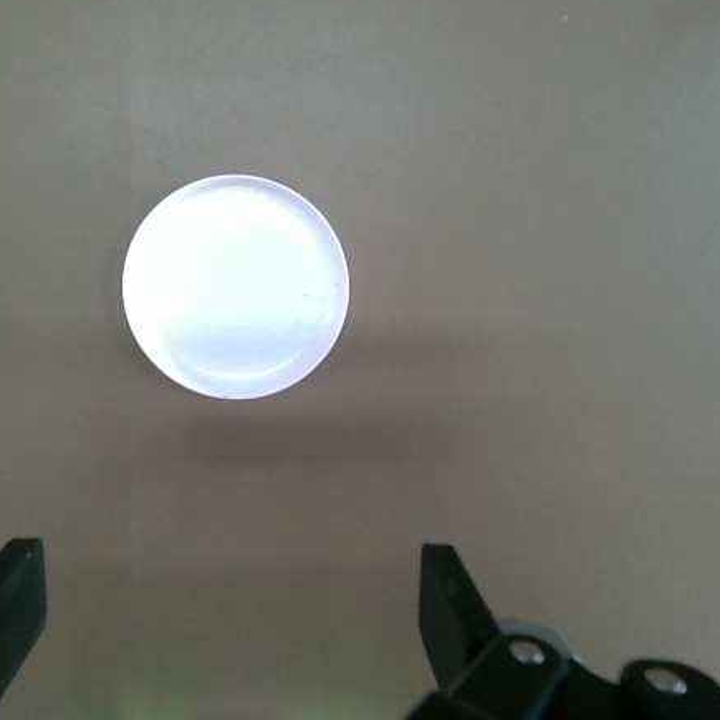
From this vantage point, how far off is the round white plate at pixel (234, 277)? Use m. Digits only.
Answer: 0.539
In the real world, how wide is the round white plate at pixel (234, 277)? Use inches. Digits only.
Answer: 7.3
